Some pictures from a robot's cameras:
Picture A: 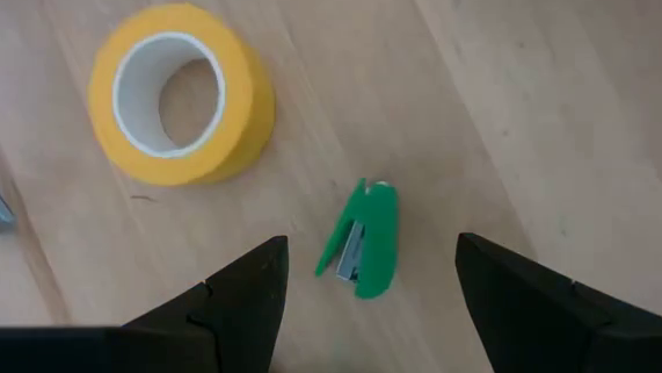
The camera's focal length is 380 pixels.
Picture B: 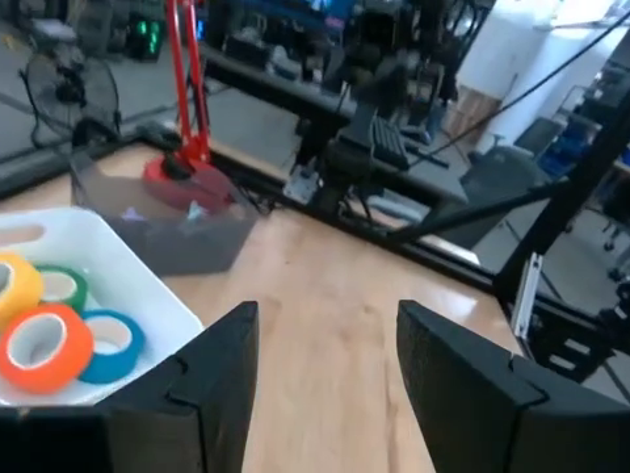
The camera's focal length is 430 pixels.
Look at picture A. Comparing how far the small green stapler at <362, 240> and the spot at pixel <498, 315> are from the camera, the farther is the small green stapler at <362, 240>.
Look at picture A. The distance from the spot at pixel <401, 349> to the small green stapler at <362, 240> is 1.8 in.
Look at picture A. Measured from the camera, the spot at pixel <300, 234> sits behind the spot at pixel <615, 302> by 3.2 in.
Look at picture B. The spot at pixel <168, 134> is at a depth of 31.3 in.
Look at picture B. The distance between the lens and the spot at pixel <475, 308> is 28.8 in.
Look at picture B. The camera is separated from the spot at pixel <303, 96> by 40.8 in.
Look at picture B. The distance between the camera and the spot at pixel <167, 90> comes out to 160.2 in.
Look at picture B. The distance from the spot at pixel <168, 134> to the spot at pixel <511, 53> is 203.3 in.
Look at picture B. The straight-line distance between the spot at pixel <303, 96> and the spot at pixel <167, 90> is 138.7 in.
